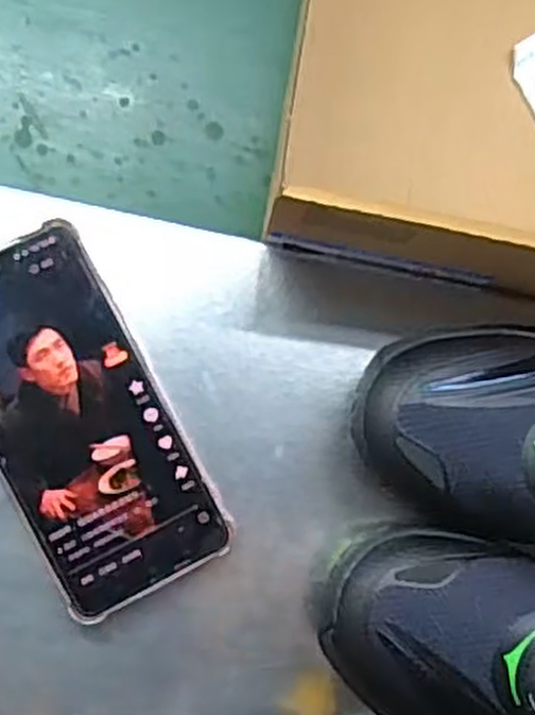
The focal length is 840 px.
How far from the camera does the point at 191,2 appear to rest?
43.9 cm

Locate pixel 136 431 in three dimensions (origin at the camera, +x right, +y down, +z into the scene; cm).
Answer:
(-5.7, 3.3, 37.4)

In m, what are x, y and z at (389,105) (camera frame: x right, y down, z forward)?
(0.063, -0.128, 0.440)

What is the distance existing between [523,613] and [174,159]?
0.272 meters

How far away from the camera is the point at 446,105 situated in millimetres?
444

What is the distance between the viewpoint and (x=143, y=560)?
0.367 metres

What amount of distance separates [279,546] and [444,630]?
0.298ft

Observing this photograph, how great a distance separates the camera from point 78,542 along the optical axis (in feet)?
1.203

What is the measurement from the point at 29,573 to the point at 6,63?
0.246 meters

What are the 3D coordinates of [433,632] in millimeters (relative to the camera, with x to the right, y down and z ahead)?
(66, 110, 324)

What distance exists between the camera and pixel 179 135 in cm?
43.6

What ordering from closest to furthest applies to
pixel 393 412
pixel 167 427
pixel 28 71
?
pixel 393 412 → pixel 167 427 → pixel 28 71

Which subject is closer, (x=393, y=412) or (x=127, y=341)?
(x=393, y=412)

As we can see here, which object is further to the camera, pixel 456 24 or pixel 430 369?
pixel 456 24

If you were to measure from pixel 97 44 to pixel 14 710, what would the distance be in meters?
0.317

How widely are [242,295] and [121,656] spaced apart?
173mm

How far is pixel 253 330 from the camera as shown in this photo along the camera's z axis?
39.7 cm

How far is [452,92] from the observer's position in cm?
44.4

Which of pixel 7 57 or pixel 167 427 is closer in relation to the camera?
pixel 167 427

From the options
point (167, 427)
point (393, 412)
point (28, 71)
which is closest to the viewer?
point (393, 412)

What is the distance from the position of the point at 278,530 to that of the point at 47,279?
0.152m

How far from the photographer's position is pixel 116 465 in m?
0.372

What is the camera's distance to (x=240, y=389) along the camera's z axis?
0.392 m
